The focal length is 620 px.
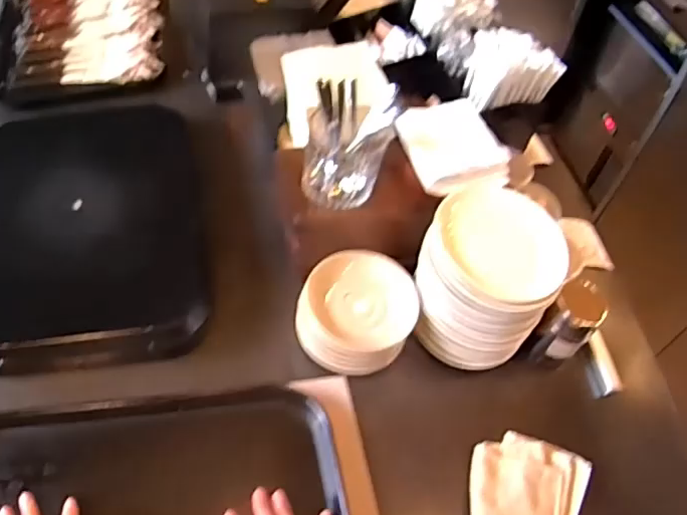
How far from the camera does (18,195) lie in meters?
0.681

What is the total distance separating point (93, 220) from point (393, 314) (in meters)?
0.361

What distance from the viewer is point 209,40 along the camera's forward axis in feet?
3.047

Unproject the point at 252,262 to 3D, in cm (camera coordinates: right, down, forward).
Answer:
(-10.6, 0.5, 71.3)

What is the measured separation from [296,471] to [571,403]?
35.1 cm

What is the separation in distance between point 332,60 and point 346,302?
331 mm

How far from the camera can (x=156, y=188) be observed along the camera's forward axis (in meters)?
0.733

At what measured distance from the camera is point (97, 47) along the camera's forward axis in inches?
36.18

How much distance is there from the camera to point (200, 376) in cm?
62.5

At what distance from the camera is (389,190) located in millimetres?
682

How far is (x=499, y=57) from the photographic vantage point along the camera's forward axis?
722mm

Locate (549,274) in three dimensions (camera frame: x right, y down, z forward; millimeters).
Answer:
(217, 13, 622)

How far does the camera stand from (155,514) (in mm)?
524

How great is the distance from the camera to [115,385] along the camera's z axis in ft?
1.949

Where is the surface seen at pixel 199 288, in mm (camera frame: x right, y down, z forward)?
(-159, 34, 672)
